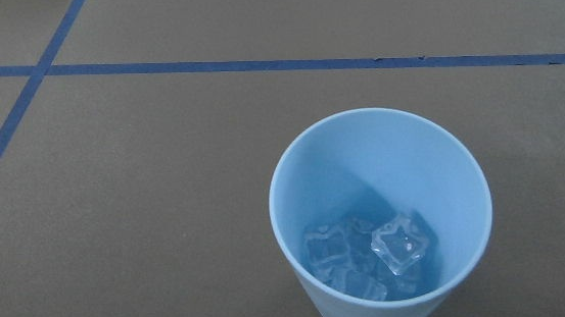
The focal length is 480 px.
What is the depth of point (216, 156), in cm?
28.1
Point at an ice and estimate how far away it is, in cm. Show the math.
Pixel: (401, 243)
Endpoints: (383, 224), (415, 261)
Size in pixels = sqrt((415 - 383)^2 + (261 - 224)^2) = 49 px
True size: about 2.1 cm
Depth = focal length * true size / size in pixels = 480 * 2.1 / 49 = 20.6 cm
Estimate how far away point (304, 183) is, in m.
0.199
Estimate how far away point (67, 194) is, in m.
0.268
